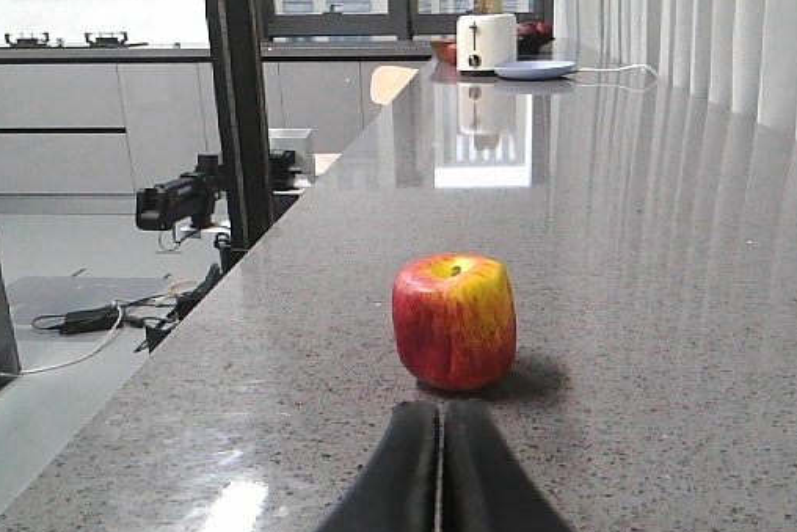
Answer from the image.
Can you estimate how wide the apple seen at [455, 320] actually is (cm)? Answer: 6.3 cm or so.
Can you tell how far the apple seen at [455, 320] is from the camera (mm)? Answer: That's 381 mm.
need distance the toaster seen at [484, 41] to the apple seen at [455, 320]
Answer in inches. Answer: Close to 74.8 in.
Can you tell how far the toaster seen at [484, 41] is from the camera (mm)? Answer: I'd estimate 2166 mm.
